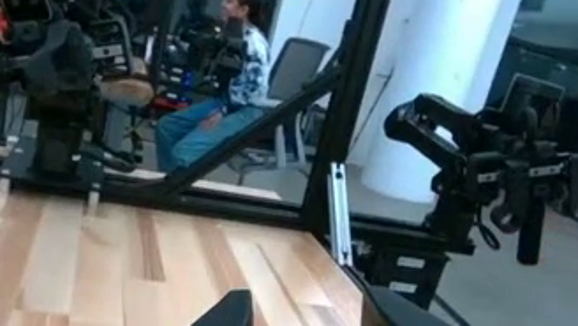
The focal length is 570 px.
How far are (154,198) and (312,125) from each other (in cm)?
25.9

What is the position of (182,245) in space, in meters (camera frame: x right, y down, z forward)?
(-0.125, 0.097, 0.657)

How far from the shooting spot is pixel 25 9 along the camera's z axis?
1.801 ft

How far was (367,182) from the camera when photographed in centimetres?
528.7

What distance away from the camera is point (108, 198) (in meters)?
0.734

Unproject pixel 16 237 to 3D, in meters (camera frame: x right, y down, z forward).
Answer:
(-0.278, 0.075, 0.561)

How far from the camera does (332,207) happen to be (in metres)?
0.791

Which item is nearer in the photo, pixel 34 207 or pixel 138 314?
pixel 138 314

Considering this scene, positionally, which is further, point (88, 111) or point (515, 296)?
point (515, 296)

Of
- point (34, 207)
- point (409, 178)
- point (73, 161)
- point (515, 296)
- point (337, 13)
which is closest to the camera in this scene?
point (34, 207)

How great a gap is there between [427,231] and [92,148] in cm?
53.5

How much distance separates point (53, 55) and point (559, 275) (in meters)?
4.221

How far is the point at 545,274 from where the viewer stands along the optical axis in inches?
158.57

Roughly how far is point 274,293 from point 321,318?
0.059 m

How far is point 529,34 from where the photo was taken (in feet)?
16.920

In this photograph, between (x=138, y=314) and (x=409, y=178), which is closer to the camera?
(x=138, y=314)

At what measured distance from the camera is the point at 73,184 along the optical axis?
2.323 ft

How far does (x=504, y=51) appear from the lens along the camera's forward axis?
522.3cm

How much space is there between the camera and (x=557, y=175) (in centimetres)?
70.4

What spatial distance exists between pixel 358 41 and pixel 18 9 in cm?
43.0

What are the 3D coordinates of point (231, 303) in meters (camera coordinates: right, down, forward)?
(-0.010, 0.024, 0.097)

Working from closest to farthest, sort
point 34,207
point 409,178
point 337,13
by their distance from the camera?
point 34,207, point 337,13, point 409,178

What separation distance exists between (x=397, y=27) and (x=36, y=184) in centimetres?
449.4
